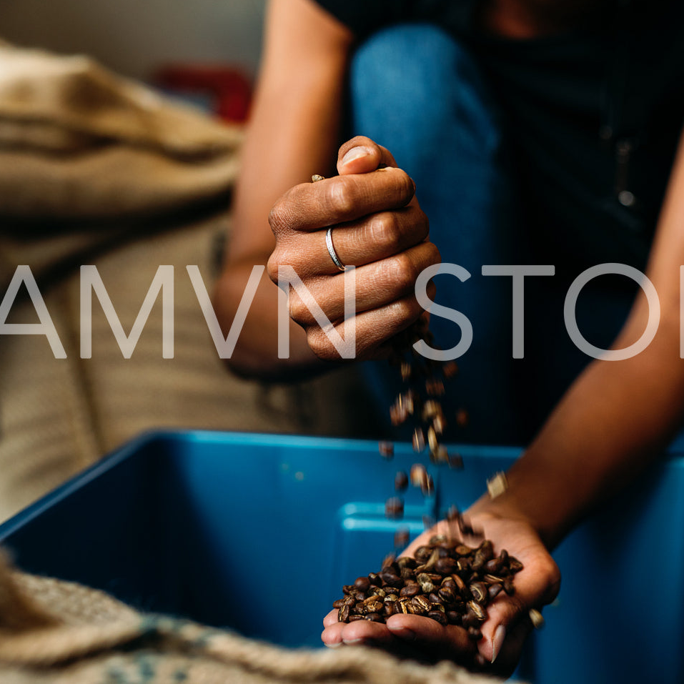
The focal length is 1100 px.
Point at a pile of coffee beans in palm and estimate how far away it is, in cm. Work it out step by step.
Location: (433, 584)
Edges: (334, 601), (522, 567)
Size in pixels = √((522 − 334)² + (601 − 567)²) = 191 px
Real size ≈ 13.8 cm
Depth = focal length × real size / size in pixels = 1100 × 13.8 / 191 = 79.5 cm
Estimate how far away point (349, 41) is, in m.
1.063
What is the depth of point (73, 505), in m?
0.873
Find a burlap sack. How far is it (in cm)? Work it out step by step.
Location: (58, 219)
Edges: (15, 47), (109, 447)
Size in pixels = √((109 − 15)² + (447 − 47)²) = 411 px
Real size ≈ 46.8 cm
Depth = focal length × real size / size in pixels = 1100 × 46.8 / 411 = 125.3 cm
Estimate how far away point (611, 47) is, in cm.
106.1
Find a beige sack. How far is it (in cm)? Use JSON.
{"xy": [98, 394], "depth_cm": 127.4}
